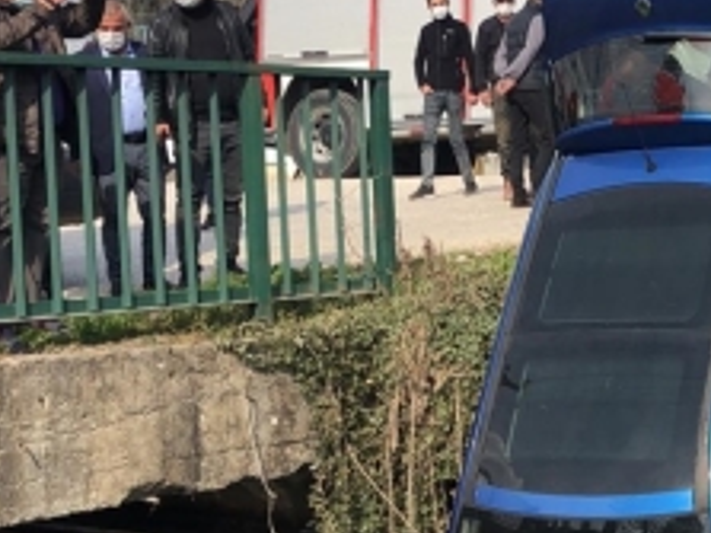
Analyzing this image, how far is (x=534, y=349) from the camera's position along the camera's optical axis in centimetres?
637

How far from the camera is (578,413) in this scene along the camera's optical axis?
6177 millimetres

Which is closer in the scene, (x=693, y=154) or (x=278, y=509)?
(x=693, y=154)

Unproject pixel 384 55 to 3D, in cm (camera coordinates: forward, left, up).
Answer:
(2200, -33, 234)

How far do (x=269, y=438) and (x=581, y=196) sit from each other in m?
2.20

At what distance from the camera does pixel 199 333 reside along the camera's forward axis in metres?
8.41

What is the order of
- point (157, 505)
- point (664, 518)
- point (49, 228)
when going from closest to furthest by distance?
point (664, 518)
point (49, 228)
point (157, 505)

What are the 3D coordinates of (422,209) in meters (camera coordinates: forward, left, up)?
(14.57, -0.50, 0.43)

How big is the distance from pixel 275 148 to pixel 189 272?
91.9 inches

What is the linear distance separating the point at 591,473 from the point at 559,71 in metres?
2.17

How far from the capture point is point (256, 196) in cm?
868

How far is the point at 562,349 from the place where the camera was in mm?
6283

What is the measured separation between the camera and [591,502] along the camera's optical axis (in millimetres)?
5946

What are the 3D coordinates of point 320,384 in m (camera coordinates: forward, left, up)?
(8.45, 0.15, -0.51)

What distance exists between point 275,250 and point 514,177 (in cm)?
353

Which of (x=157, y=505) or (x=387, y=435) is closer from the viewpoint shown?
(x=387, y=435)

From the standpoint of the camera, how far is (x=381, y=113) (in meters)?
9.12

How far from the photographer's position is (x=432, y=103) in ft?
53.5

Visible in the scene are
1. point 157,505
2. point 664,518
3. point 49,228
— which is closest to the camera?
point 664,518

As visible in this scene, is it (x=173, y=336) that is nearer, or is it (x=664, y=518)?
(x=664, y=518)

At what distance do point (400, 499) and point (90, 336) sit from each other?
1487mm

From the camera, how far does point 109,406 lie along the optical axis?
25.6 feet

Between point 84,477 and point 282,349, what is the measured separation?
1.07 m
